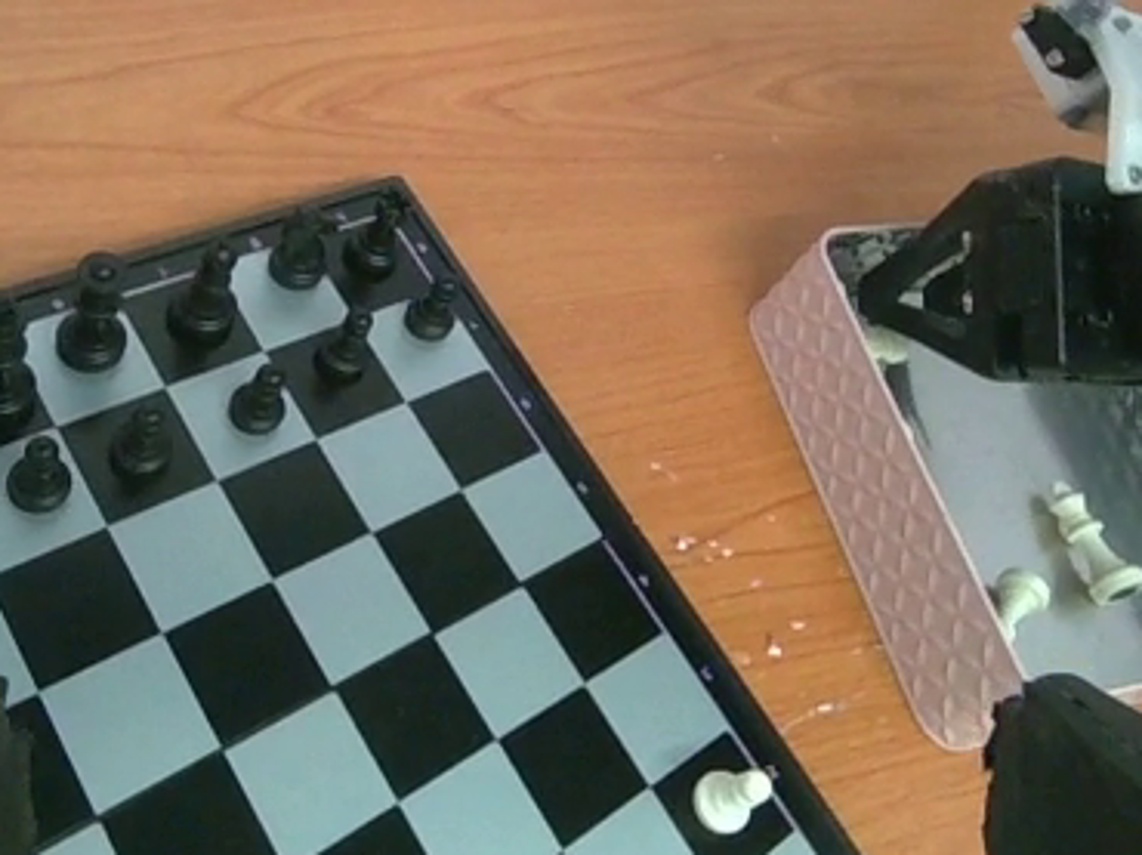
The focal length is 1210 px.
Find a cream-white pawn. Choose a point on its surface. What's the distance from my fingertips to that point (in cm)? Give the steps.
Where the fingertips would meet: at (510, 759), depth: about 9.5 cm
Cream-white pawn: at (1109, 578), depth: about 42.1 cm
Forward = object depth - fingertip depth = 42.1 - 9.5 = 32.6 cm
Right of the fingertips: about 21.5 cm
Down from the fingertips: about 5.7 cm
Total distance = sqrt(forward^2 + right^2 + down^2) = sqrt(32.6^2 + 21.5^2 + 5.7^2) = 39.5 cm
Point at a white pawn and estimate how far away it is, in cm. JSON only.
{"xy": [726, 794], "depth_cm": 31.8}
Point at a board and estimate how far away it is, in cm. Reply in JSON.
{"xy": [375, 708], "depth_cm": 30.7}
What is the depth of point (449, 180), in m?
0.439
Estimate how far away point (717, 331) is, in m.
0.445
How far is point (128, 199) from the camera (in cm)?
38.6
